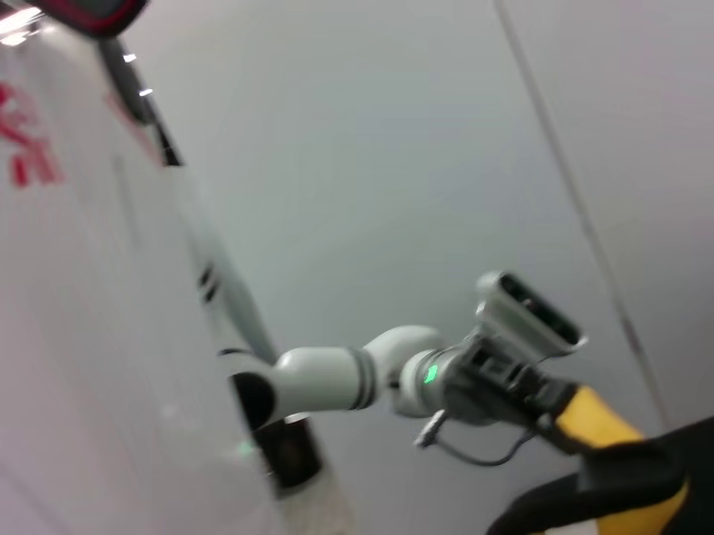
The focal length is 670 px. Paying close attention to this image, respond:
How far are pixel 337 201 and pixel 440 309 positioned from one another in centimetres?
17.6

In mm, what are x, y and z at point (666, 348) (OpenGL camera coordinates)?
(346, -90, -781)

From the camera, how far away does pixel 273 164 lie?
785 mm

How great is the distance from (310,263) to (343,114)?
178 millimetres

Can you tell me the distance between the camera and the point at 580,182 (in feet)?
2.478

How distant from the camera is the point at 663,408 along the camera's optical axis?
794 millimetres

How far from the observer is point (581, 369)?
0.793m

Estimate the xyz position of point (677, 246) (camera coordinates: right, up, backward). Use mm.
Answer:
(349, 25, -759)

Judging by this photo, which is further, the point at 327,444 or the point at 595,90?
the point at 327,444

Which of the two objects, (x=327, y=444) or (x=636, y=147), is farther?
(x=327, y=444)

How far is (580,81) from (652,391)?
364 millimetres

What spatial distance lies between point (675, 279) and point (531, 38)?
31.2cm

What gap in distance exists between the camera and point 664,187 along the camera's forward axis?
0.750 meters

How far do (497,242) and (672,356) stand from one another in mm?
239

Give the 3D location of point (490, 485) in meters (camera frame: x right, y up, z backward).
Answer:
(0.154, -0.265, -0.832)

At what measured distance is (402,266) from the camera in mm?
792

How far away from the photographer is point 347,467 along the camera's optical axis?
2.826 feet

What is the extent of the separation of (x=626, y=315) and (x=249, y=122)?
486 millimetres

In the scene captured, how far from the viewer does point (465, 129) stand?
0.754 m

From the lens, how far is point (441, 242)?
30.76 inches
